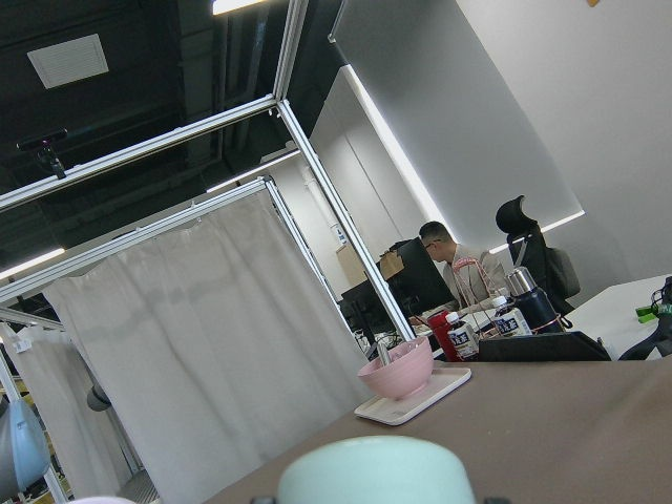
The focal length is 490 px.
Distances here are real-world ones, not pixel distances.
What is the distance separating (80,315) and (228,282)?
0.553m

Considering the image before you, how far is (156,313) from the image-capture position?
1.871m

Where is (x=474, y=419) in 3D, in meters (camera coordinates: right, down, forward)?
(0.227, 0.280, 0.805)

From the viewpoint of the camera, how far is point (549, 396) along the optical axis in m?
0.736

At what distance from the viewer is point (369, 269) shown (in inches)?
56.63

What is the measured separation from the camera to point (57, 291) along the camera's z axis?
182.7 cm

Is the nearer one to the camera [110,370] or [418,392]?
[418,392]

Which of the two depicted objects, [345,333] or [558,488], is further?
[345,333]

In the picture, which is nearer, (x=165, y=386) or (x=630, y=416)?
(x=630, y=416)

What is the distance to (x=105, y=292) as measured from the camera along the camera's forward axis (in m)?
1.858

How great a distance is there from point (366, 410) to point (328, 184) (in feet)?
2.149

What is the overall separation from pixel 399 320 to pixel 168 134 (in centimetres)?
85.3

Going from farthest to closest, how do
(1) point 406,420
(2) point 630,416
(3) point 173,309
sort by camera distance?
(3) point 173,309, (1) point 406,420, (2) point 630,416

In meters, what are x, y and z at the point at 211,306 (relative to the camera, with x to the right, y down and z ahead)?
(-0.496, 0.220, 1.918)

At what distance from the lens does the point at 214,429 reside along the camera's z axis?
180.2 centimetres

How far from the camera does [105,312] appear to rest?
1837mm

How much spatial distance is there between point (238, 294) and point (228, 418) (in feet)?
1.546

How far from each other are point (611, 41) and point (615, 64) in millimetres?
123

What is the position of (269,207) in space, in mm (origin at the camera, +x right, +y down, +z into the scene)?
(-290, -184, 2073)

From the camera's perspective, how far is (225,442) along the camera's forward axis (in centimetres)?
179.7

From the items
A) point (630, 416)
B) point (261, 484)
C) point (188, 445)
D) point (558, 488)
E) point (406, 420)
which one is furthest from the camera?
point (188, 445)

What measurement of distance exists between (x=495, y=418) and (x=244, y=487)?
0.672 meters

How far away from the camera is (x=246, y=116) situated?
1466 millimetres
